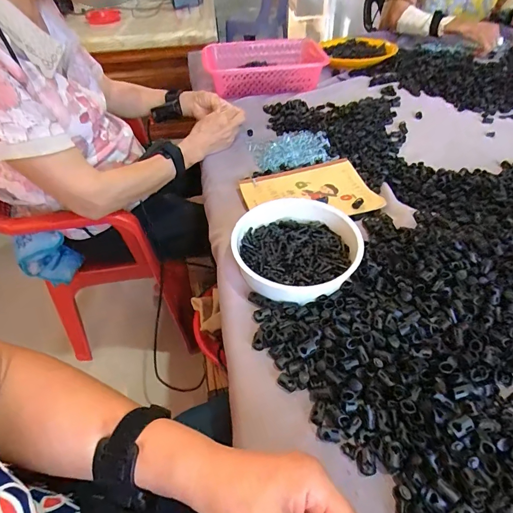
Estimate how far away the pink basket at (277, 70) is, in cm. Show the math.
Edges: (203, 68), (328, 58)
Physical size ~ 33.1 cm
Size in the image = sqrt((328 - 203)**2 + (68 - 58)**2) = 125 px
Focal length ~ 350 px
Depth = focal length * physical size / size in the image = 350 * 33.1 / 125 = 92.7 cm
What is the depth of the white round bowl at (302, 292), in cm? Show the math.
Edges: (231, 250), (363, 250)
Physical size ~ 17.6 cm
Size in the image = 363 - 231 = 132 px
Depth = focal length * physical size / size in the image = 350 * 17.6 / 132 = 46.7 cm
